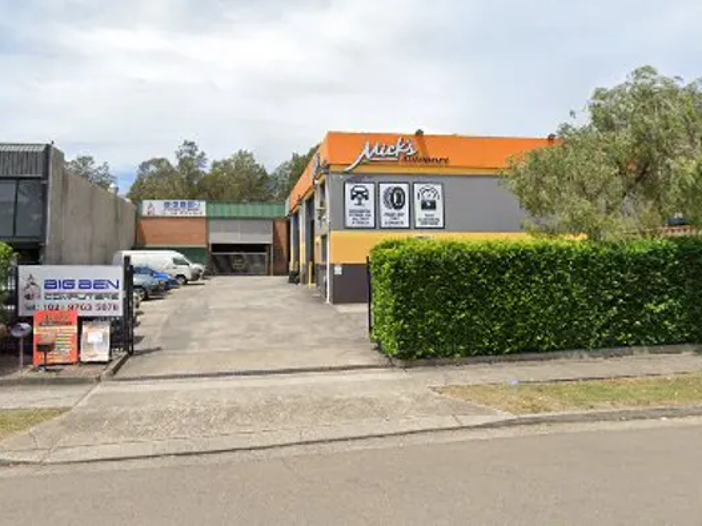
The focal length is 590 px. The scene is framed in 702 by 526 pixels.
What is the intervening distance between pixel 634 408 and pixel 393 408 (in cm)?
310

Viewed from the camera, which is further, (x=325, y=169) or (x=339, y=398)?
(x=325, y=169)

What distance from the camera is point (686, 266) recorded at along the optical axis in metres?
12.2

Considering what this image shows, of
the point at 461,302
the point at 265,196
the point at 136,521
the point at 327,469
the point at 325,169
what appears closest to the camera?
the point at 136,521

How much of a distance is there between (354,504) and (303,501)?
435mm

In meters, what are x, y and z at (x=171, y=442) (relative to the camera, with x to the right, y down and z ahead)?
(-2.07, 2.07, 6.66)

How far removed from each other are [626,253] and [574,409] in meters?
5.17

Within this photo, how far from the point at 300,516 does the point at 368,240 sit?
16727 mm

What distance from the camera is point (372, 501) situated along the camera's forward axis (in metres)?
4.92

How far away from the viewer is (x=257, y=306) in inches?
819

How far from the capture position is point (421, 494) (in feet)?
16.6

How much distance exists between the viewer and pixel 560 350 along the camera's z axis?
11549mm

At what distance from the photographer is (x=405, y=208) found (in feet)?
69.8

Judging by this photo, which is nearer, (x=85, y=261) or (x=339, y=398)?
(x=339, y=398)

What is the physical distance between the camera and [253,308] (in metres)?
20.4

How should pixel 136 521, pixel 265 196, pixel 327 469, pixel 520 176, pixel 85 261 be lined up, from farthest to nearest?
pixel 265 196 > pixel 85 261 > pixel 520 176 > pixel 327 469 > pixel 136 521

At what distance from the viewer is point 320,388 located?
926cm

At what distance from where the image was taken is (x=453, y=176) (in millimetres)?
21688

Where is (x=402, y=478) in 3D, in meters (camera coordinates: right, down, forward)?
(0.47, 1.98, 5.49)

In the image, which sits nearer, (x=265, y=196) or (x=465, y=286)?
(x=465, y=286)

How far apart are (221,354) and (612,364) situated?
7.34m

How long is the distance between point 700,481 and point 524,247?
6617 millimetres

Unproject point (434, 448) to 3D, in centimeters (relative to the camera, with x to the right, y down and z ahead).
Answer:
(90, 202, 655)
